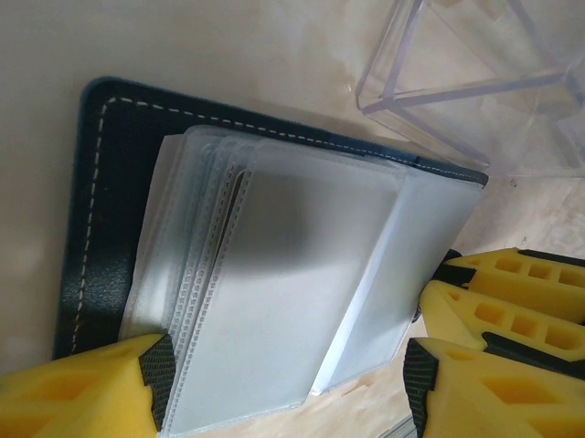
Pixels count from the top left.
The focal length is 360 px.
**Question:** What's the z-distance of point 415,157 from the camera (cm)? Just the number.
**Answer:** 12.7

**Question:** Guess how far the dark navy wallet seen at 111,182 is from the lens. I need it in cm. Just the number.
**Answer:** 6.9

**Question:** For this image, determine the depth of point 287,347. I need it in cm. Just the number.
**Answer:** 11.5

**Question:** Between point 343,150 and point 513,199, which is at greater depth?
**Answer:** point 513,199

